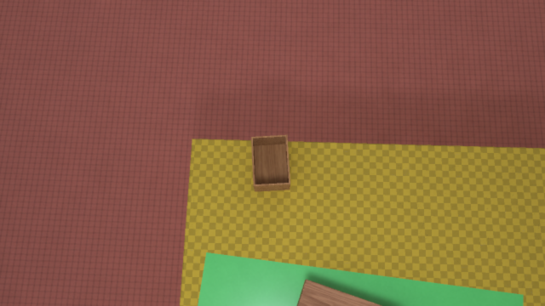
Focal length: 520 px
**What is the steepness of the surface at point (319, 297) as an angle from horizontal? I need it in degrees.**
0

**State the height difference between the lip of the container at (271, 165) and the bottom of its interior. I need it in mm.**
46

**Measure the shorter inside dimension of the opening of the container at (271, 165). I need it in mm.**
54

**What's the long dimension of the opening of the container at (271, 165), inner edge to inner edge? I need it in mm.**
77

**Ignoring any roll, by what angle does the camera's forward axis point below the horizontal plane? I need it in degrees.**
75

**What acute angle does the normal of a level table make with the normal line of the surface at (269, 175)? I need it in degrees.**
0

